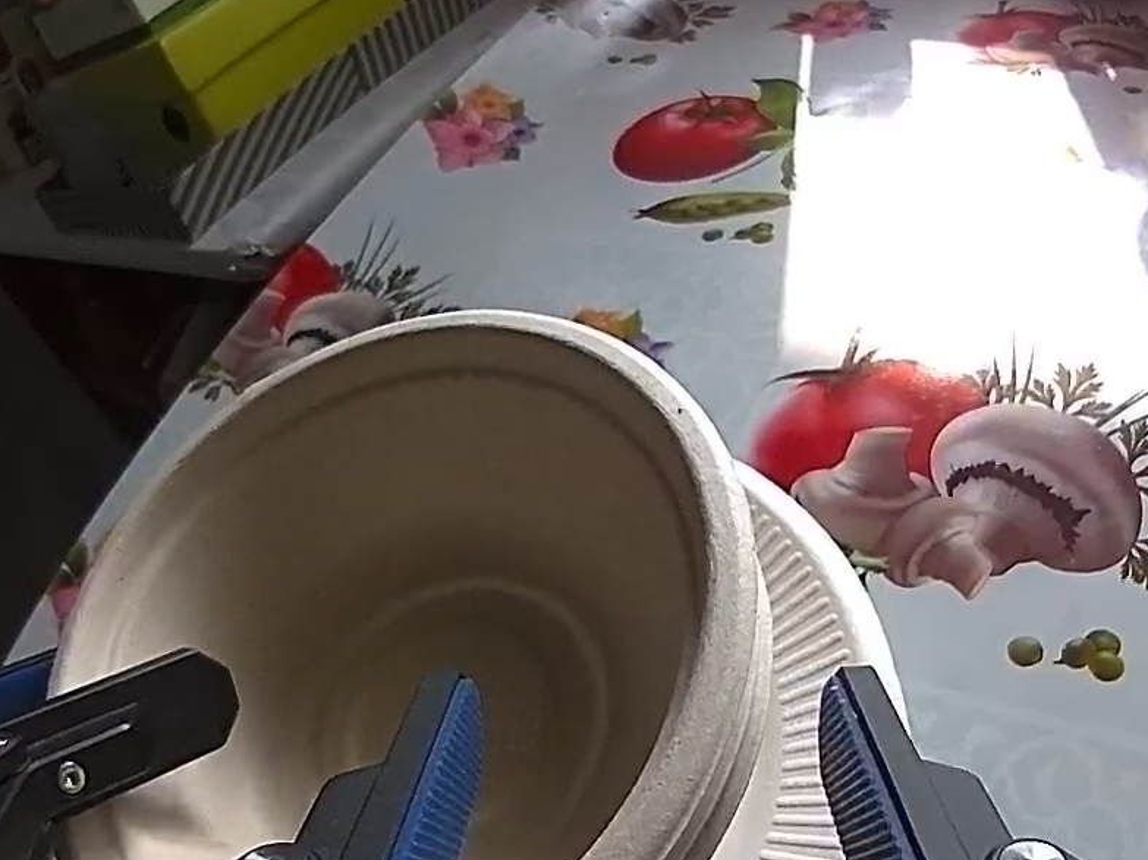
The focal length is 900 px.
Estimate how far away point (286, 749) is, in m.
0.169
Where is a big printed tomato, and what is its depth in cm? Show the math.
Location: (827, 405)
Endpoints: (758, 427), (983, 405)
Size in pixels = sqrt((983 - 758)^2 + (427 - 405)^2) = 226 px
True size ≈ 6.1 cm
Depth = focal length * true size / size in pixels = 900 * 6.1 / 226 = 24.3 cm
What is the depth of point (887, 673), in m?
0.158
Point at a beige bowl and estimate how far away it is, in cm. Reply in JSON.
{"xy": [500, 497], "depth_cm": 17.6}
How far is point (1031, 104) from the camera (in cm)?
31.1
